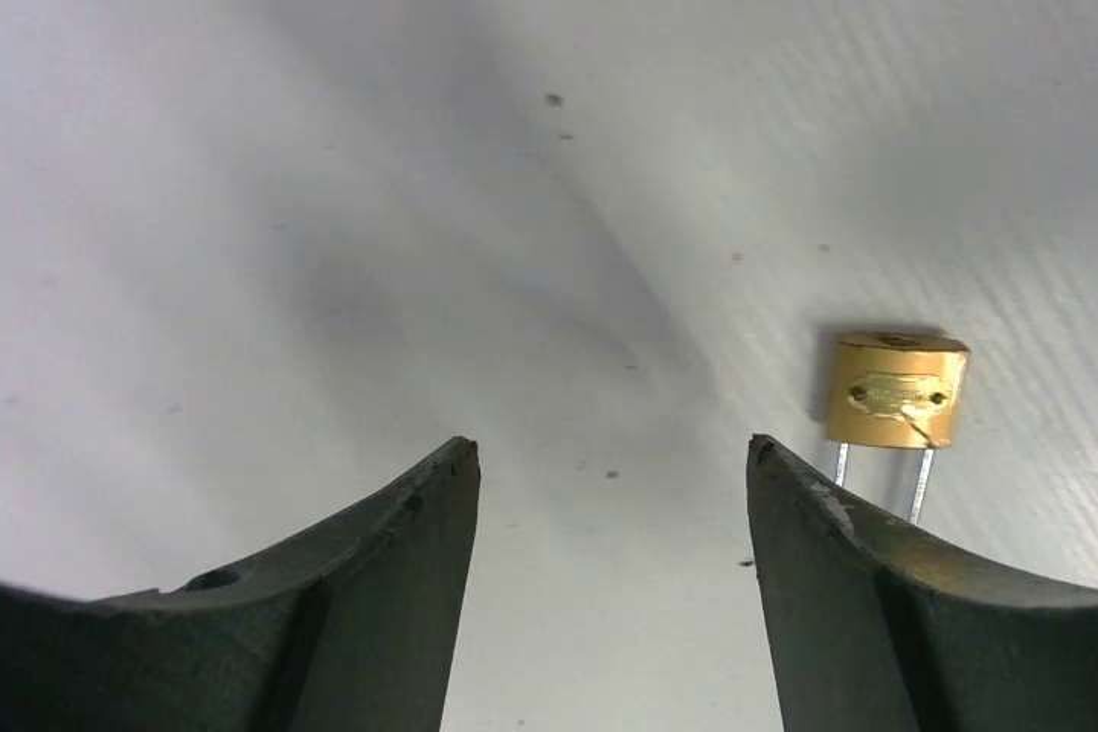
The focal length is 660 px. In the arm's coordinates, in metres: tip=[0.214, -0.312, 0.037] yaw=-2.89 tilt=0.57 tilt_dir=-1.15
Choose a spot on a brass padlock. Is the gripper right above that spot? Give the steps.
Brass padlock: pixel (898, 369)
Spot straight below the gripper: (623, 405)
Gap right in the picture ≈ 0.066 m
Gap up in the picture ≈ 0.016 m
Picture right, in the arm's axes = (cos(yaw), sin(yaw)) = (cos(-2.89), sin(-2.89)) = (-0.969, -0.249)
Picture up, in the arm's axes = (-sin(yaw), cos(yaw)) = (0.249, -0.969)
Move = gap right · picture right + gap up · picture up = 0.066 · (-0.969, -0.249) + 0.016 · (0.249, -0.969) = (-0.060, -0.032) m
Target = tip + move = (0.214, -0.312) + (-0.060, -0.032) = (0.154, -0.344) m
Length of the move = √((-0.060)² + (-0.032)²) = 0.068 m
Lined up (within 0.02 m)? 0.068 ≥ 0.02, so no
